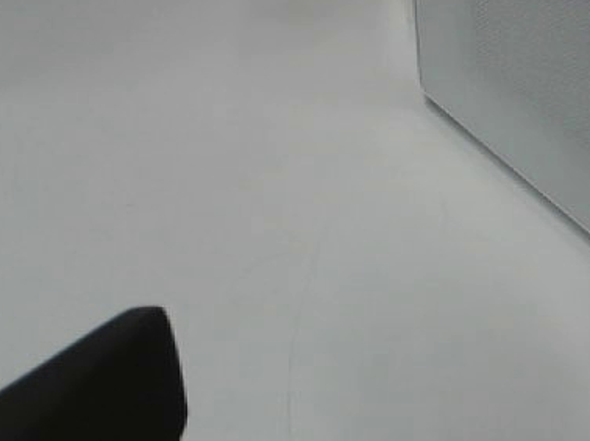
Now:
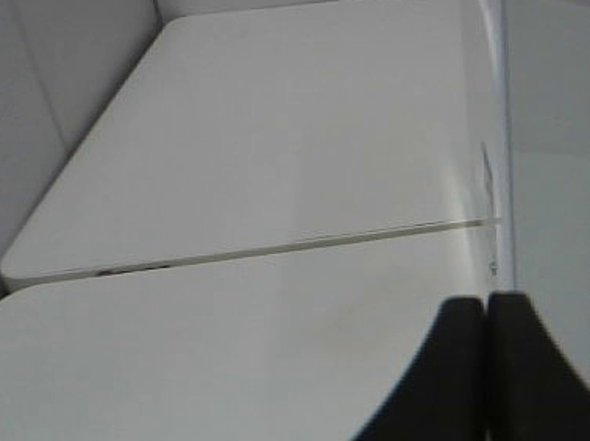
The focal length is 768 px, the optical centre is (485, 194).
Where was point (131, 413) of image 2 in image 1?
[138, 53]
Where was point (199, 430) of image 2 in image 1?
[190, 66]
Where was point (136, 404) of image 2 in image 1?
[140, 47]
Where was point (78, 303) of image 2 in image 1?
out of view
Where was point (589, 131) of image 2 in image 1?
out of view
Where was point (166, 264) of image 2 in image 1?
out of view
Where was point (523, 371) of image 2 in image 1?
on the gripper
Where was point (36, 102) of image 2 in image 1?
out of view
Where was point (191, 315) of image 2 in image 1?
out of view
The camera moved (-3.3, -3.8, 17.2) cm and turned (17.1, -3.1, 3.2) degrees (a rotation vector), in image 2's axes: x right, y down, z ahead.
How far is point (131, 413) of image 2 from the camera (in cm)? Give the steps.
In image 1: (138, 53)
Lens distortion: small
Corrected for the turn = (138, 53) rotated by (-17.1, 3.1, -3.2) degrees = (188, 303)
Shift in y = 303 − 413 = -110 px
Pixels from centre = 303 − 194 = 109 px
Depth = (focal length × move down − pixels from centre × move ahead) / shift = (768 × (-3.8) − 109 × 17.2) / (-110) = (-2918.4 − 1874.8) / (-110) = -4793.2 / (-110) = 43.6 cm
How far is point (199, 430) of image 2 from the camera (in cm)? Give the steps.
In image 1: (190, 66)
Lens distortion: small
Corrected for the turn = (190, 66) rotated by (-17.1, 3.1, -3.2) degrees = (237, 312)
Shift in y = 312 − 430 = -118 px
Pixels from centre = 312 − 194 = 118 px
Depth = (focal length × move down − pixels from centre × move ahead) / shift = (768 × (-3.8) − 118 × 17.2) / (-118) = (-2918.4 − 2029.6) / (-118) = -4948 / (-118) = 41.9 cm
